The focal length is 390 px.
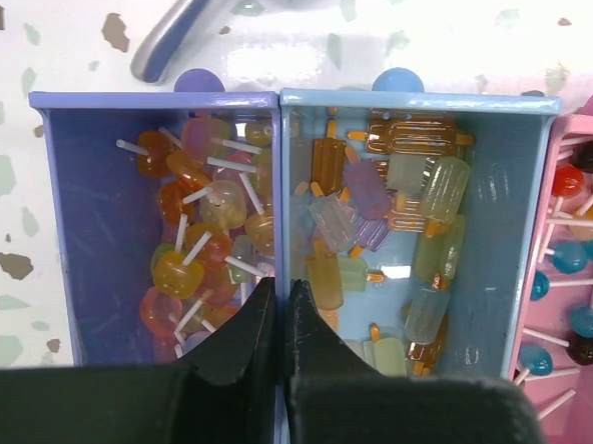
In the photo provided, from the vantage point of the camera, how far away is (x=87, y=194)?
0.470 feet

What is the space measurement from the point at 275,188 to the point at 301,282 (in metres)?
0.042

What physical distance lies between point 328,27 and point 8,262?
0.720 feet

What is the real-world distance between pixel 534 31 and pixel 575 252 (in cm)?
9.7

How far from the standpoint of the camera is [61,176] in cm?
13.1

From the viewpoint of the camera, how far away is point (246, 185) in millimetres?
171

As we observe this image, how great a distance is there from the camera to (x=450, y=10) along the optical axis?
0.160 meters

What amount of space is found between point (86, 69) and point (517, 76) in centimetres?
19.8

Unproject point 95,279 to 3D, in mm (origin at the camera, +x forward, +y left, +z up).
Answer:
(150, 77, -22)

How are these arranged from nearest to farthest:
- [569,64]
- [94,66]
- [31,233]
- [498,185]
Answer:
[498,185], [569,64], [94,66], [31,233]

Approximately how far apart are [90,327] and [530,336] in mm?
200

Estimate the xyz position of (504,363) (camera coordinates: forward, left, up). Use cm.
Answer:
(12.5, -6.8, -4.6)

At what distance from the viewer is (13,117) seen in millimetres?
202

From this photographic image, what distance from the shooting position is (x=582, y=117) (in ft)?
0.343

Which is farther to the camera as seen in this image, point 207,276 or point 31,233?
point 31,233

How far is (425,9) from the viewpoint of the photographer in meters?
0.161

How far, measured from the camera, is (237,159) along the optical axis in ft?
0.557

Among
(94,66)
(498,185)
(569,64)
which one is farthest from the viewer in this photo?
(94,66)

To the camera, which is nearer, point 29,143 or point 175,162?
point 175,162

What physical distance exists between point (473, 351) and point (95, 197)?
0.509 feet

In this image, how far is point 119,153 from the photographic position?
6.22 inches

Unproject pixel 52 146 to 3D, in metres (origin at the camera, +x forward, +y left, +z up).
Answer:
(0.127, 0.079, 0.024)
